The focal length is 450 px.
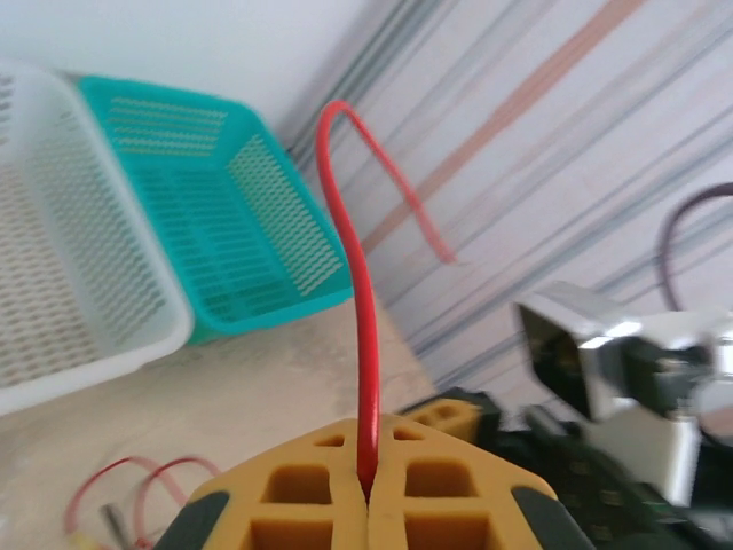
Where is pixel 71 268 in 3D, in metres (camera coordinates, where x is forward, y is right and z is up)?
(0.461, -0.303, 0.004)

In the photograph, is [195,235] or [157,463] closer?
[157,463]

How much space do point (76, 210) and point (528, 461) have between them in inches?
18.93

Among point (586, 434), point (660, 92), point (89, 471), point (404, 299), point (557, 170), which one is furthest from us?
point (404, 299)

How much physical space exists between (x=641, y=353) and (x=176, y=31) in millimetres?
690

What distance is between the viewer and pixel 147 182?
603mm

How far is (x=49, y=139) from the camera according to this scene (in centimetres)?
47.7

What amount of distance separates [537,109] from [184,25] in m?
0.523

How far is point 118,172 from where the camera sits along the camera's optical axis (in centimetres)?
44.9

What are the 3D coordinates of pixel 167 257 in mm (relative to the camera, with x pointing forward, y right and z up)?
(431, -188, 14)

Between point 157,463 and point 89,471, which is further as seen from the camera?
point 157,463

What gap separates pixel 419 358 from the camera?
0.845 meters

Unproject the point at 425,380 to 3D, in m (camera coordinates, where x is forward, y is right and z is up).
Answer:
(0.751, 0.107, -0.183)

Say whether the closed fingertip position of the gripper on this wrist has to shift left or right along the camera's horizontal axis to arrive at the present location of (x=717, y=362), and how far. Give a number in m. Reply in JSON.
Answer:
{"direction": "right", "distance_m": 0.115}

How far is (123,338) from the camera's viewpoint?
435mm

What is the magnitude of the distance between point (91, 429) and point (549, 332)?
409mm

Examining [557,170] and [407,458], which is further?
[557,170]

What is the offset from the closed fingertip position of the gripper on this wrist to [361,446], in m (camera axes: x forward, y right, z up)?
(-0.022, -0.001, 0.006)

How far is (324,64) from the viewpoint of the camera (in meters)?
0.849

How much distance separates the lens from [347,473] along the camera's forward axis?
68mm

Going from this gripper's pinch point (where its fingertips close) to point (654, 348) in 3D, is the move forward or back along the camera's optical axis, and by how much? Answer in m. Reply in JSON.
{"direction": "forward", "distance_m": 0.050}

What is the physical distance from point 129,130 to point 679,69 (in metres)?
0.711

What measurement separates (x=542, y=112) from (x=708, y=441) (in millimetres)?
568

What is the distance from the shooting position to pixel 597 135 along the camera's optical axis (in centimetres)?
62.7

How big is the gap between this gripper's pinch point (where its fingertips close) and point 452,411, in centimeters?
13.2

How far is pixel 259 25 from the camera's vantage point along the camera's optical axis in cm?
68.6

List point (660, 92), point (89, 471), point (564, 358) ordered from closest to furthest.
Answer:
point (564, 358), point (89, 471), point (660, 92)
